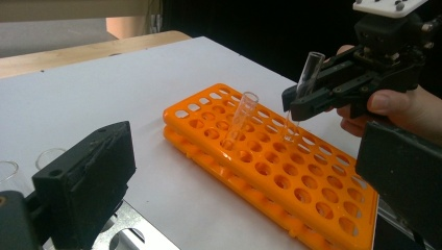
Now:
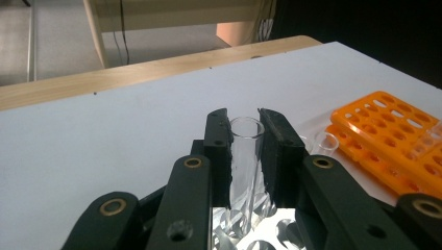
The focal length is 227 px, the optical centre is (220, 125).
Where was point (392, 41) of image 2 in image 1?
[264, 35]
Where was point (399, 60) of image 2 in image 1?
[272, 52]
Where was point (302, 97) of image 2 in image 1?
[154, 96]
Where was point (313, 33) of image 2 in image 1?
[201, 29]
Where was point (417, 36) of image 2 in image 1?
[280, 31]
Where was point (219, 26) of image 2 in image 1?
[109, 21]
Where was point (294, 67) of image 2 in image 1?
[153, 64]
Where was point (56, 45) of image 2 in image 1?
out of view
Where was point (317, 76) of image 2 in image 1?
[175, 72]
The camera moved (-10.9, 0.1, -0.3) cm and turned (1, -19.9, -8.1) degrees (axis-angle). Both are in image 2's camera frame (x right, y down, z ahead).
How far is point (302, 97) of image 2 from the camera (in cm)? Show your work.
In image 1: (154, 96)
Lens distortion: small
Corrected for the turn = (154, 96) rotated by (-1, 19.9, 8.1) degrees = (239, 98)
Parallax in x = 239 - 302 = -63 px
Pixels from centre = 239 - 220 = 19 px
Depth = (focal length × move right - pixels from centre × move ahead) / parallax = (227 × (-10.9) - 19 × (-0.3)) / (-63) = (-2474.3 - (-5.7)) / (-63) = -2468.6 / (-63) = 39.2 cm
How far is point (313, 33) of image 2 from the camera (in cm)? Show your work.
In image 1: (201, 29)
Lens distortion: small
Corrected for the turn = (201, 29) rotated by (-1, 19.9, 8.1) degrees = (295, 34)
Parallax in x = 295 - 313 = -18 px
Pixels from centre = 295 - 220 = 75 px
Depth = (focal length × move right - pixels from centre × move ahead) / parallax = (227 × (-10.9) - 75 × (-0.3)) / (-18) = (-2474.3 - (-22.5)) / (-18) = -2451.8 / (-18) = 136.2 cm
